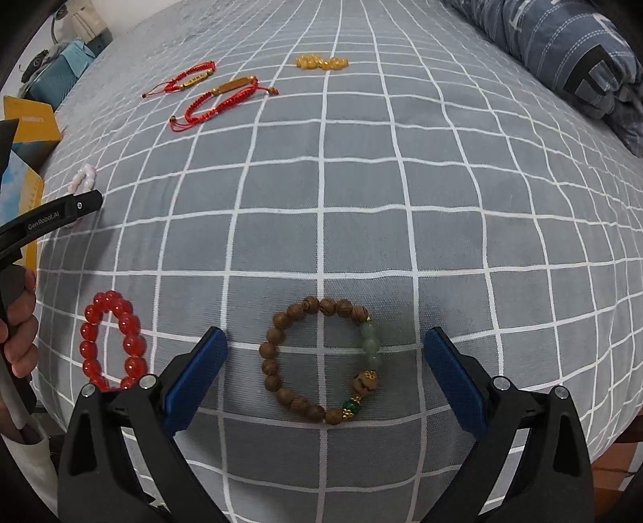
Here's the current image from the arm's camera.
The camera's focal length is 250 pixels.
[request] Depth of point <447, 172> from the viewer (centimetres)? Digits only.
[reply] 13.9
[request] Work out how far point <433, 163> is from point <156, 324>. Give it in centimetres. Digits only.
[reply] 19.8
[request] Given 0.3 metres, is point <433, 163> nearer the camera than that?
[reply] yes
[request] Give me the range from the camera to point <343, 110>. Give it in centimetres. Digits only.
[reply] 16.0
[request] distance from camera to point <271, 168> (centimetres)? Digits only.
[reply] 14.5
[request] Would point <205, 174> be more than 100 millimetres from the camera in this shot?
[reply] yes
